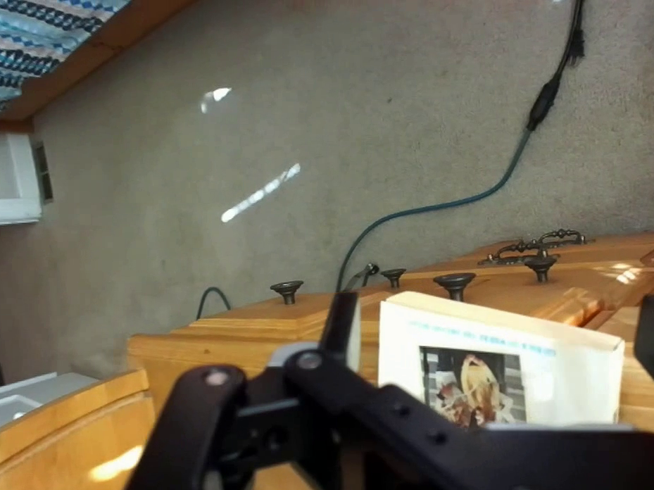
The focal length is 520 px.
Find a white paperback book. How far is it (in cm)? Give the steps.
Pixel: (499, 367)
Edge pixels: (379, 346), (619, 398)
Size in pixels = sqrt((619 - 379)^2 + (398 - 346)^2) = 246 px
Real size: about 10.5 cm
Depth = focal length * real size / size in pixels = 520 * 10.5 / 246 = 22.2 cm
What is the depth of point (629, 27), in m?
0.865
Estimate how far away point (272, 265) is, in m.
1.563
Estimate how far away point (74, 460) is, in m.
0.397
